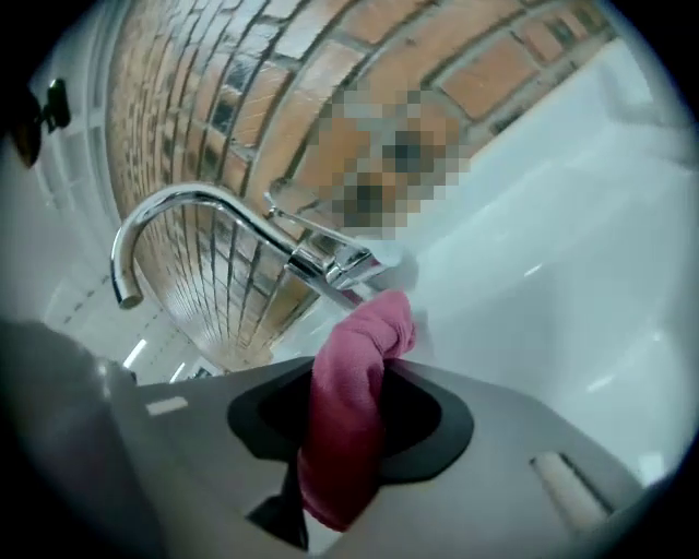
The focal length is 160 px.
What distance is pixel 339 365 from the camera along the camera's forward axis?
70mm

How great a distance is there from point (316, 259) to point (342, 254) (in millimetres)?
37

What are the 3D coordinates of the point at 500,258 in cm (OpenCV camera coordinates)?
(9.7, -1.2, 8.6)

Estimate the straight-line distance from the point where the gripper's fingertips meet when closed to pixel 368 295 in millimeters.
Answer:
73

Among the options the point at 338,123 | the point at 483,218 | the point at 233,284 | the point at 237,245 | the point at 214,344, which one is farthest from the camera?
the point at 214,344

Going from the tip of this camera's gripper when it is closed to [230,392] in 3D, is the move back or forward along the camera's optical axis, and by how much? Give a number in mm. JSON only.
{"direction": "back", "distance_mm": 63}

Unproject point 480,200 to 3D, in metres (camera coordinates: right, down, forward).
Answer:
(0.109, -0.065, 0.113)

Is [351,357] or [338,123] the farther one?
[338,123]

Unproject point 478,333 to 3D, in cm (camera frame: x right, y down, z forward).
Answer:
(7.5, 3.4, 8.1)

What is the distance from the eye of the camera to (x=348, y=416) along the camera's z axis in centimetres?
5.7

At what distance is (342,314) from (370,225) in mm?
129

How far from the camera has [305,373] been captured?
0.07 meters

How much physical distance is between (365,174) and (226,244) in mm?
310

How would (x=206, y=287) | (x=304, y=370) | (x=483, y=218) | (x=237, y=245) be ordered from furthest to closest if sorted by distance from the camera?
(x=206, y=287)
(x=237, y=245)
(x=483, y=218)
(x=304, y=370)

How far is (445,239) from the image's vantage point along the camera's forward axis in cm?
13.6

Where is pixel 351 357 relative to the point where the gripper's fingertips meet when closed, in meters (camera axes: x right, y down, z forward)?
(0.007, -0.016, -0.035)

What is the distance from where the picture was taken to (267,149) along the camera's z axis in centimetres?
16.3

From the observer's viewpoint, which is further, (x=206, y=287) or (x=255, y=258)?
(x=206, y=287)

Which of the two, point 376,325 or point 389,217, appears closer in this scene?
point 376,325

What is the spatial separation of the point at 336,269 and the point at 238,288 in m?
0.38

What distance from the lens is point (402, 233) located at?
0.18 meters

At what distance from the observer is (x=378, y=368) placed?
74mm

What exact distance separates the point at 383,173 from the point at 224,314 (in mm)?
736

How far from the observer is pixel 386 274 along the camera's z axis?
16.5 cm

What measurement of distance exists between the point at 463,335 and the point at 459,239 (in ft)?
0.26

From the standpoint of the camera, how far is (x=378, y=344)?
3.24 inches

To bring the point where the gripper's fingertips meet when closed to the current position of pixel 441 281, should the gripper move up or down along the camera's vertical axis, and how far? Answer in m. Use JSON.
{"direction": "up", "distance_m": 0.050}
